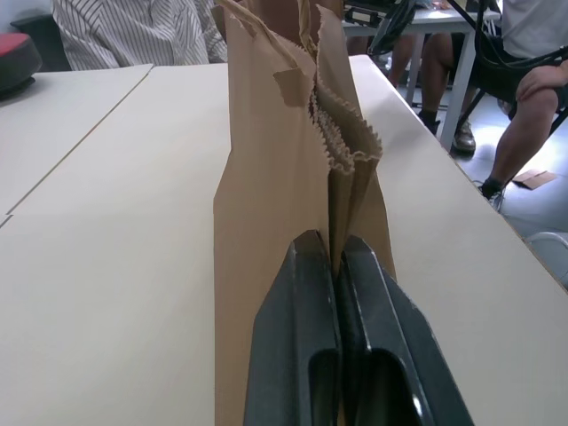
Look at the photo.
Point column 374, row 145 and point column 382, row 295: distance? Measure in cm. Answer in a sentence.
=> I'd say 3.3 cm.
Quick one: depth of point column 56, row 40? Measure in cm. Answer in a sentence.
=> I'd say 82.5 cm.
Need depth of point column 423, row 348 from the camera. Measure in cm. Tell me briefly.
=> Looks like 6.0 cm.
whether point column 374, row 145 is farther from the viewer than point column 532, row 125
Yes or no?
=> no
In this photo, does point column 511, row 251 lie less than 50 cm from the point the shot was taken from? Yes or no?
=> yes
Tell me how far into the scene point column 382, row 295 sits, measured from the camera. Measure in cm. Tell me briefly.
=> 6.6 cm or so.
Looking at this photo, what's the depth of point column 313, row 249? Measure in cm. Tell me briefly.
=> 7.3 cm from the camera.
